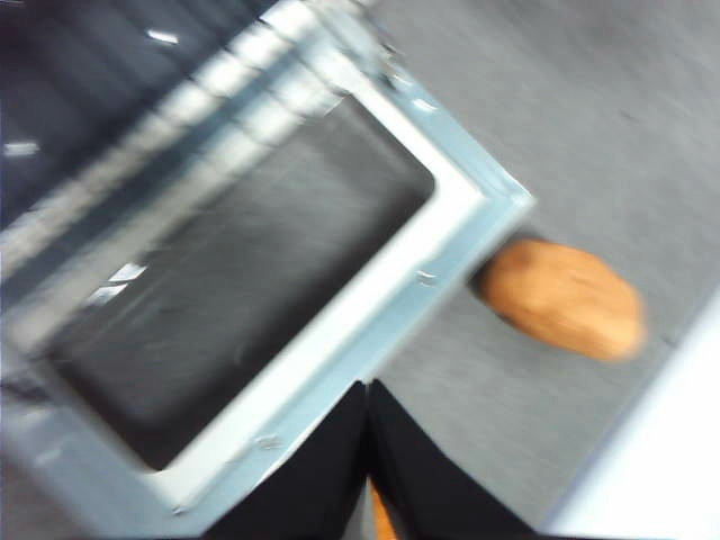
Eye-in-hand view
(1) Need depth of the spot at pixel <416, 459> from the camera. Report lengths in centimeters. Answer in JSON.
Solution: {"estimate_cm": 8.3}
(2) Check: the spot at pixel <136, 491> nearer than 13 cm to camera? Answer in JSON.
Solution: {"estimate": false}
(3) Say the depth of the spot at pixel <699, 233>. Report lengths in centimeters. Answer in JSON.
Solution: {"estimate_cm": 36.8}
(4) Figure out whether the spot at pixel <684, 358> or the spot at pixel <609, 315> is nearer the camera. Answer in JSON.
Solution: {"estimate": "spot at pixel <609, 315>"}
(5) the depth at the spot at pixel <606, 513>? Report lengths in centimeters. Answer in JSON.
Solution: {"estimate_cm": 32.4}
